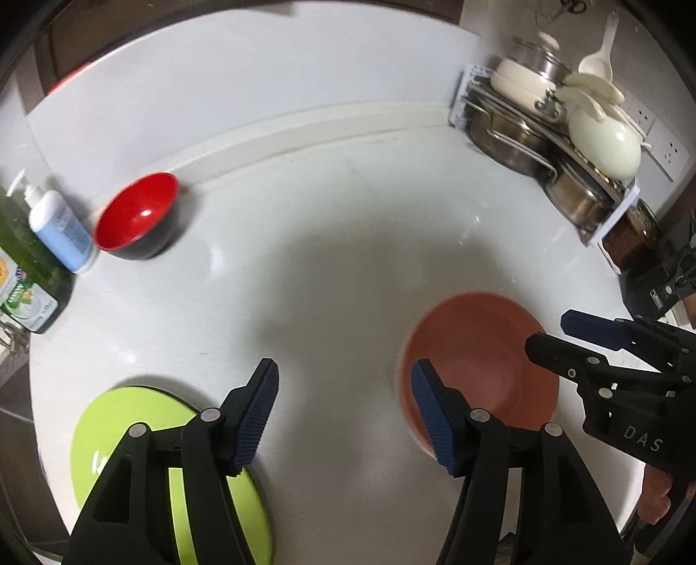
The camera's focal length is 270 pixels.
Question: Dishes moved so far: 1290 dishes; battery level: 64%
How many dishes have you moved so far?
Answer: I have moved 1290 dishes so far.

Question: please estimate depth for the red bowl @ 139,213
Give it in cm. Number only.
Answer: 25.6

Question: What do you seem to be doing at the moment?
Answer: I seem to be handling or arranging kitchenware, though the exact task isn't clear.

Question: please estimate depth for the spot at 476,189
Give it in cm. Number only.
Answer: 36.3

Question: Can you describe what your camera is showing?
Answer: Black gripper jaws reach over a white counter that holds a pinkish-red bowl, a red and black bowl, a round green object and some bottles, with pots on a rack in the corner.

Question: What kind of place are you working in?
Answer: A kitchen, at a countertop.

Question: What's the z-distance of the spot at 208,261 from the camera (cm)? Number only.
Answer: 26.3

